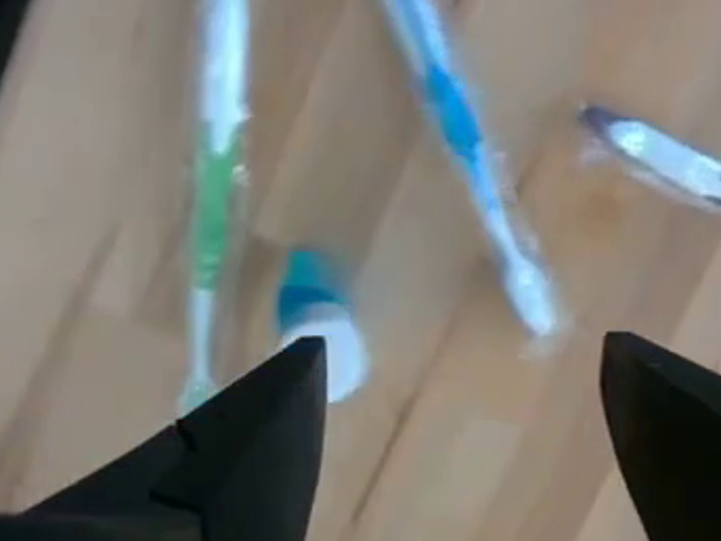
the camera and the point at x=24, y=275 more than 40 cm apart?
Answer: No.
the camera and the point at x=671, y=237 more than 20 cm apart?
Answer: Yes.
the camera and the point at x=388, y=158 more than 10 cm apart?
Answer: Yes.
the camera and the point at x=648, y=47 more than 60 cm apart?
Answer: No.
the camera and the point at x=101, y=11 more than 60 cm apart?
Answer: No.
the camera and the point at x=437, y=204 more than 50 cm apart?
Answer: No.
